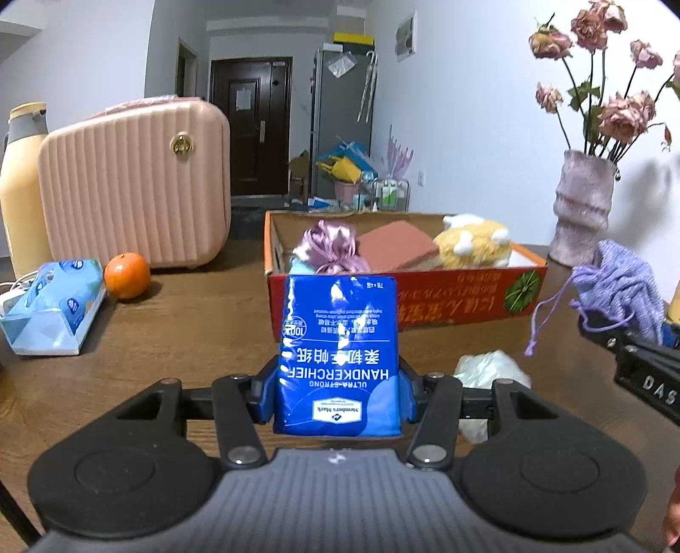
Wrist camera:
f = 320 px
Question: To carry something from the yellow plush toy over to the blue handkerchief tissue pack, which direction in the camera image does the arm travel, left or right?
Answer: left

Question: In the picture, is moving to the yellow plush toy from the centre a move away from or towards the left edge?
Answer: away from

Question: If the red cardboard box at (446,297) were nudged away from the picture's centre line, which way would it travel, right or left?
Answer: right

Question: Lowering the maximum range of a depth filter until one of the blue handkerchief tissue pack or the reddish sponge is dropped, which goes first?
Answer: the reddish sponge

